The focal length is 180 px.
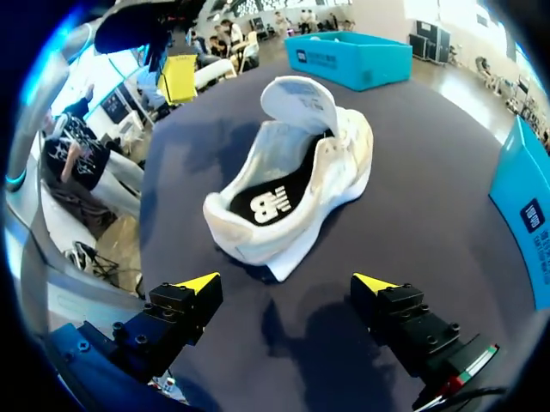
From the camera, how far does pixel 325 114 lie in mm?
151

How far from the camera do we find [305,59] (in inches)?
17.83

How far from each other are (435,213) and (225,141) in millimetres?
431

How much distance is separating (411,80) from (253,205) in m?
0.701

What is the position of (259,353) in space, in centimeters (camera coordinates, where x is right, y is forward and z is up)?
(-3.4, 16.7, -17.2)

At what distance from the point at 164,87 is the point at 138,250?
73.50 inches

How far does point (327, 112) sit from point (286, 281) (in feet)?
0.620

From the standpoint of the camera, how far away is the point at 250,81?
57.3 centimetres

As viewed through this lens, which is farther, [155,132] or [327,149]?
[155,132]

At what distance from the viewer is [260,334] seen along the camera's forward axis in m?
0.180

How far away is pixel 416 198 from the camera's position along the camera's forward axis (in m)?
0.218

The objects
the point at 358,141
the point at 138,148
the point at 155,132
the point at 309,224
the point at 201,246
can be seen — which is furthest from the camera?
the point at 138,148

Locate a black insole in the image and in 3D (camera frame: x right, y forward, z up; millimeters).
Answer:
[265, 202], at (-23, 191, 10)

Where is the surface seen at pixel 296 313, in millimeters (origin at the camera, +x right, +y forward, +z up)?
(11, 186, -119)

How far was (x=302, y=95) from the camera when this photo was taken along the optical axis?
137mm

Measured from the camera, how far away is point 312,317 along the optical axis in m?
0.180

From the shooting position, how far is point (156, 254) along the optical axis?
0.267 m

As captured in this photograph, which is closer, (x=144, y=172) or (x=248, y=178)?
(x=248, y=178)
